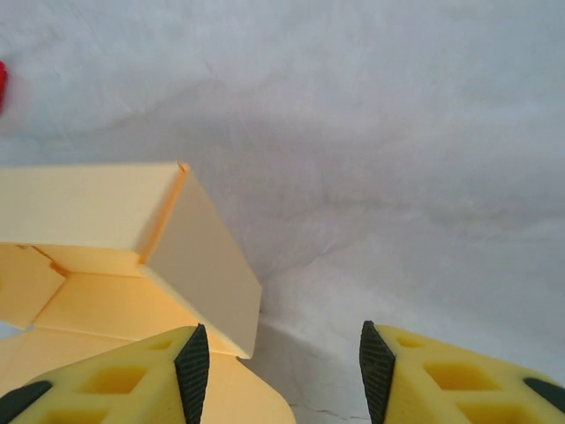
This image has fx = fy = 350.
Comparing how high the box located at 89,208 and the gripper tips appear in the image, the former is higher.
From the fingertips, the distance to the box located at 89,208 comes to 80 mm.
